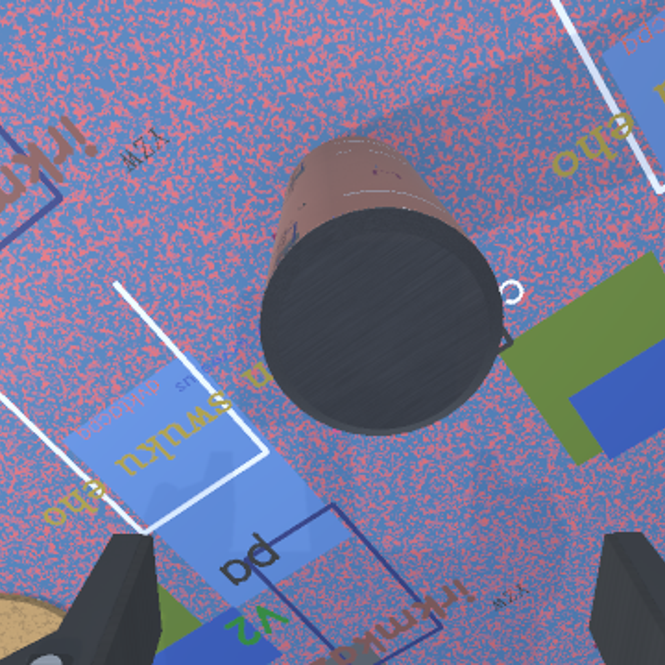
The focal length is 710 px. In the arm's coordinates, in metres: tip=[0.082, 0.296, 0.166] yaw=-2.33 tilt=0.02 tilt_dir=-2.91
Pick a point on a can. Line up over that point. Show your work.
Can: pixel (375, 296)
Where the gripper would land: (346, 309)
Error right in the picture ≈ -0.001 m
Error up in the picture ≈ 0.052 m
Picture right, in the arm's axes = (cos(yaw), sin(yaw)) = (cos(-2.33), sin(-2.33)) = (-0.688, -0.725)
Picture up, in the arm's axes = (-sin(yaw), cos(yaw)) = (0.725, -0.688)
Move = error right × picture right + error up × picture up = -0.001 × (-0.688, -0.725) + 0.052 × (0.725, -0.688) = (0.038, -0.035) m
New position = tip + move = (0.082, 0.296) + (0.038, -0.035) = (0.120, 0.261) m
Length of the move = √(0.038² + (-0.035)²) = 0.052 m
Lined up already (within 0.02 m)? 0.052 ≥ 0.02, so no
